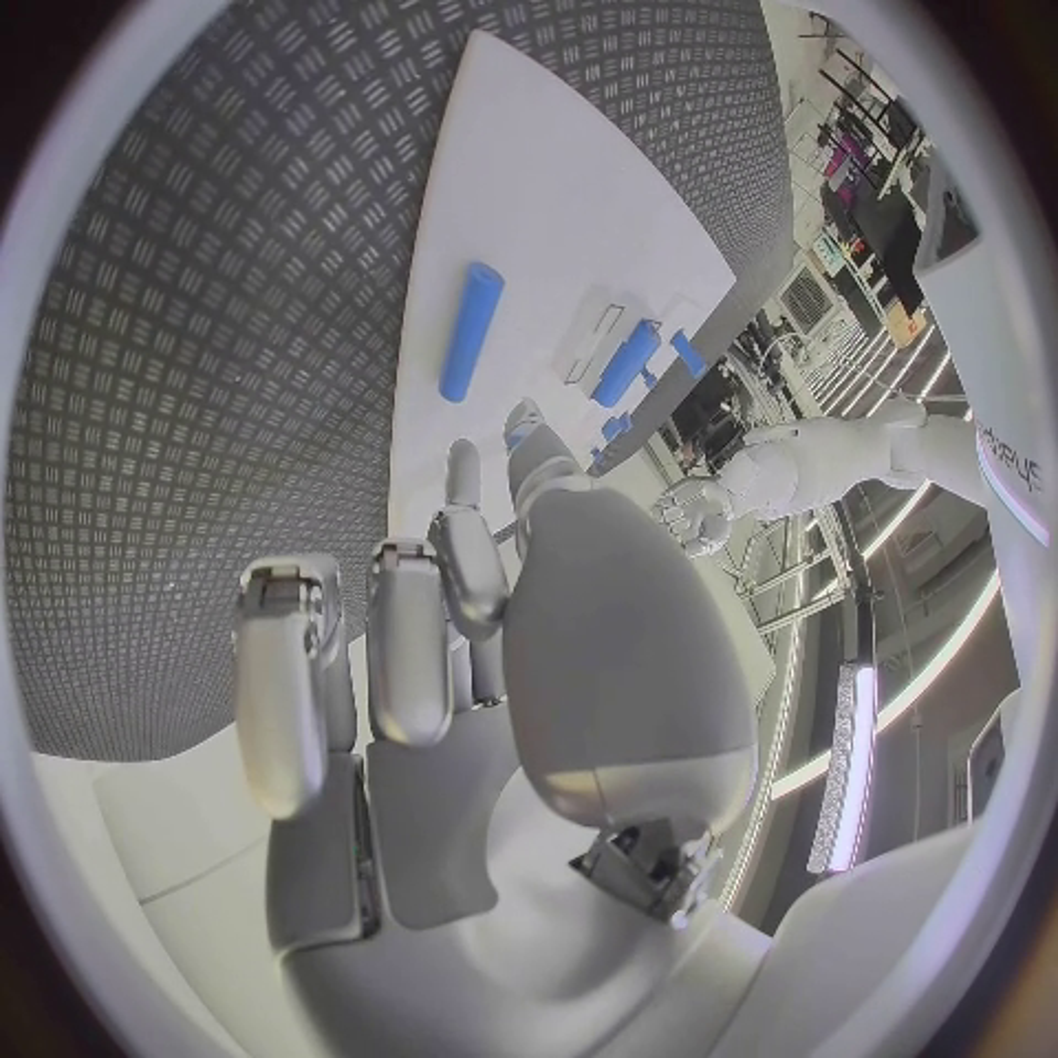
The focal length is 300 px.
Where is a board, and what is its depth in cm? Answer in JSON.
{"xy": [530, 199], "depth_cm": 8.7}
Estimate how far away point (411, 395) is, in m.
0.133
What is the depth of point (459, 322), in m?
0.104
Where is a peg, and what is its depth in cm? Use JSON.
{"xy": [468, 329], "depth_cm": 10.5}
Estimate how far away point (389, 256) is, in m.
0.078
